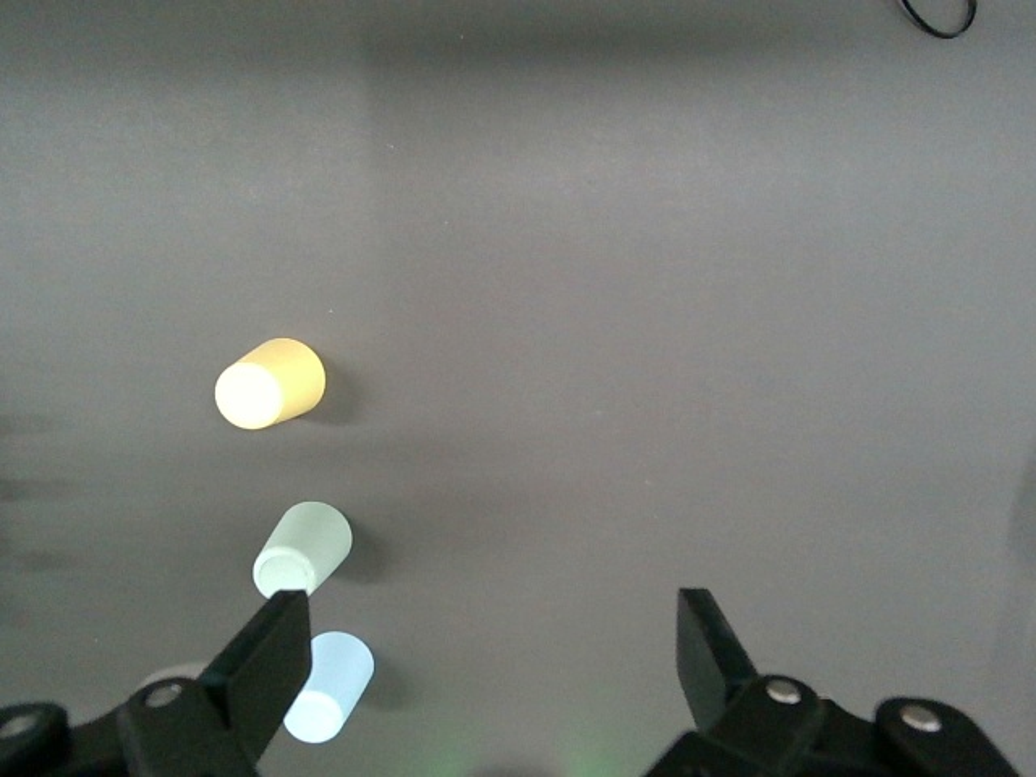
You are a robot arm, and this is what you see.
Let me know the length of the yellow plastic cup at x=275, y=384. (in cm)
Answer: Probably 10.1 cm.
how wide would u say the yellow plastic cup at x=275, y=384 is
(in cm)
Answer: Around 6.5 cm across.
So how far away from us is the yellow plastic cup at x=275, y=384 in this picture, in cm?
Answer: The yellow plastic cup at x=275, y=384 sits about 51.8 cm away.
